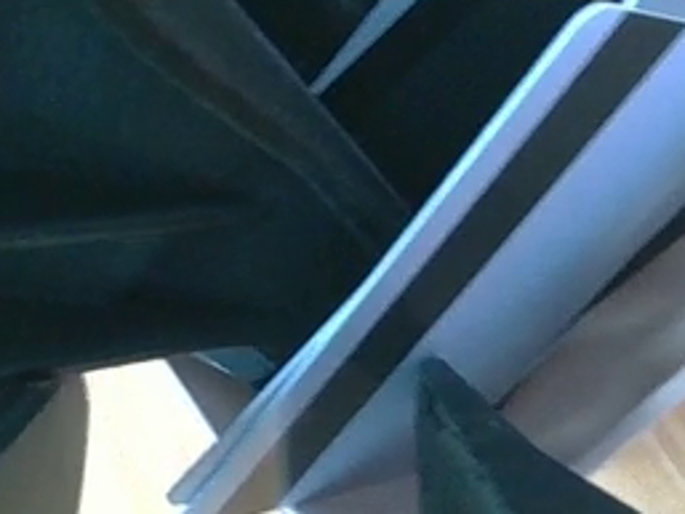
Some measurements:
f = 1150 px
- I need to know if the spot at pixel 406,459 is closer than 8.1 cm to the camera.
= no
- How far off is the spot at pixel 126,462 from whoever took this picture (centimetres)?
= 23.7
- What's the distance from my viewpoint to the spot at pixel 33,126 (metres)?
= 0.110
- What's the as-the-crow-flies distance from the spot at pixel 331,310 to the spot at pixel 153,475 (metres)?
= 0.108
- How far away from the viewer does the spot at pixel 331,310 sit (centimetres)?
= 14.1
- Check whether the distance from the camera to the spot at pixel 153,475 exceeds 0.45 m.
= no
